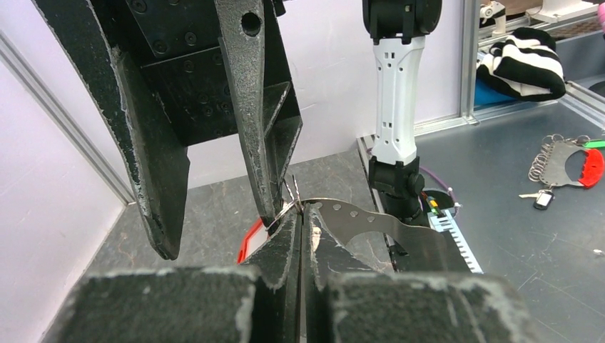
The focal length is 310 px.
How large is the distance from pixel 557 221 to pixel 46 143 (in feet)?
3.603

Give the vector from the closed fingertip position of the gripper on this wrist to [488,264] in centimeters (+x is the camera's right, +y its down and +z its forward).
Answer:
(29.3, 12.9, 34.2)

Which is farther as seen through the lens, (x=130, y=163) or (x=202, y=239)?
(x=202, y=239)

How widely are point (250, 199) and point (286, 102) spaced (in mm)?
642

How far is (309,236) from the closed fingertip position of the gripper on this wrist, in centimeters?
4.5

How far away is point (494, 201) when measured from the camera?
0.582 m

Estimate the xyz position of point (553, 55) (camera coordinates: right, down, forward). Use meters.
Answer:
(0.612, -0.291, 0.760)

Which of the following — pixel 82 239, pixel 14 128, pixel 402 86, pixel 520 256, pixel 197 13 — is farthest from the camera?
pixel 82 239

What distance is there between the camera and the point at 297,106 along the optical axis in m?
0.169

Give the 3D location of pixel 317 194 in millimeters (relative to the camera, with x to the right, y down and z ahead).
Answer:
(23, 53, 735)

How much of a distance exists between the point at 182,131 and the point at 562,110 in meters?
0.897

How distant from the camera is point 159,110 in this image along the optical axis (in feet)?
0.491

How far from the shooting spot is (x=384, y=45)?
0.440 metres

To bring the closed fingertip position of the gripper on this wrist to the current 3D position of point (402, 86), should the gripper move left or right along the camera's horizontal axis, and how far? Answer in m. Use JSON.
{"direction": "right", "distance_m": 0.140}

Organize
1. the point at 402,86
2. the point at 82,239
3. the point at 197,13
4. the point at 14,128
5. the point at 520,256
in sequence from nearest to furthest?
1. the point at 197,13
2. the point at 402,86
3. the point at 520,256
4. the point at 14,128
5. the point at 82,239

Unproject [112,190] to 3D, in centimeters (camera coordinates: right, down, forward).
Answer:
(-58.1, 5.3, 91.3)

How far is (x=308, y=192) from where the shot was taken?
0.749m

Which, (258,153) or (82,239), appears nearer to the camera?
(258,153)

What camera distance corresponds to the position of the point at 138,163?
0.394ft

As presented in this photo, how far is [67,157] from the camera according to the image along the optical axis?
79.2cm

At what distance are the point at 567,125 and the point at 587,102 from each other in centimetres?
11.0

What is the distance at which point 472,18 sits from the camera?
677mm

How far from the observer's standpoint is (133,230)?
813 mm

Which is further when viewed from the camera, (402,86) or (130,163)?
(402,86)

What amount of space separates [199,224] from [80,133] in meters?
0.418

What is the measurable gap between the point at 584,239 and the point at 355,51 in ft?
1.839

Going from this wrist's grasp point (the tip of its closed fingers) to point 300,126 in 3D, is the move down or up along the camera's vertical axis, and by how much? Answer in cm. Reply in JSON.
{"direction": "up", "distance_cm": 4.4}
